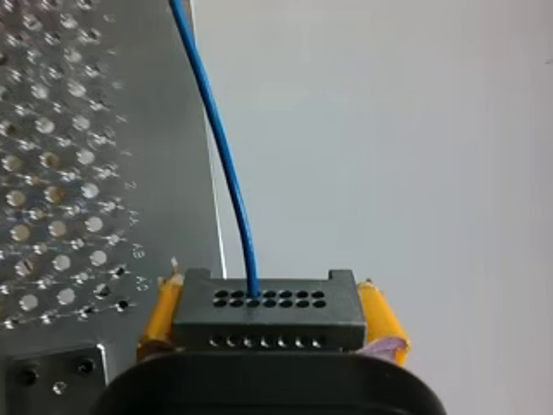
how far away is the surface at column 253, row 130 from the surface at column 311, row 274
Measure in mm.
99

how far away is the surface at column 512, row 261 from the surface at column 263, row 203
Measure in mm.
184

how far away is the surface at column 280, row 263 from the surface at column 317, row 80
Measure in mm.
121

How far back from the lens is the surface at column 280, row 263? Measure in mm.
332

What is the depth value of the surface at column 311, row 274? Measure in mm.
336

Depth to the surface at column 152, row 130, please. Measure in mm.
313

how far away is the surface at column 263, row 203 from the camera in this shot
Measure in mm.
330

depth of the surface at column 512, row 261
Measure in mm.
372

